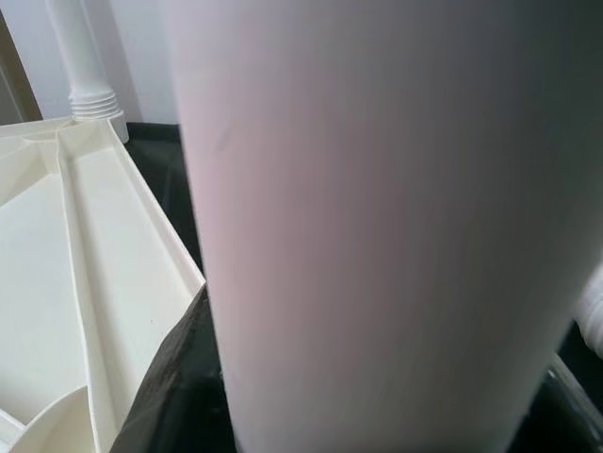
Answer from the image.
depth to the surface at [431, 82]:
4.1 centimetres.
camera depth of the leg at [376, 236]:
4.7 centimetres.
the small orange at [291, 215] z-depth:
No small orange in this image.
